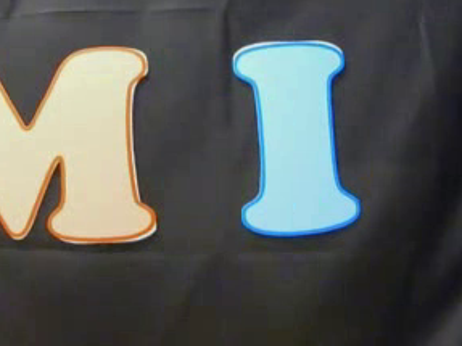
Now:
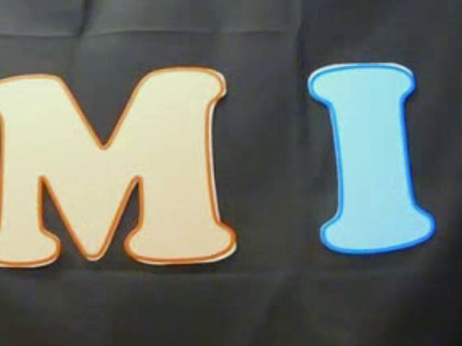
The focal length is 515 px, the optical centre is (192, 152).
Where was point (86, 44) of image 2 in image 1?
[13, 25]
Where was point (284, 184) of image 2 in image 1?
[205, 164]
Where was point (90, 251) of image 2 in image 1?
[15, 230]
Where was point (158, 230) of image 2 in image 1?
[79, 210]
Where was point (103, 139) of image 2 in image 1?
[27, 119]
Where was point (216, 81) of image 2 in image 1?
[139, 60]
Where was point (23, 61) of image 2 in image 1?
out of view
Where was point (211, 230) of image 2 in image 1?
[131, 210]
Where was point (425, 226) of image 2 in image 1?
[351, 208]
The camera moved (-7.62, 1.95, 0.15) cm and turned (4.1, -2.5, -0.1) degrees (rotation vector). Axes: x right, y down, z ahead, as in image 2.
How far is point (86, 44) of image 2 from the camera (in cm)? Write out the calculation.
In image 1: (13, 25)
Lens distortion: too large to triangulate
Depth ≈ 70.8 cm
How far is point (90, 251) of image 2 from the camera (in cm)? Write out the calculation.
In image 1: (15, 230)
Lens distortion: too large to triangulate
Depth ≈ 65.4 cm
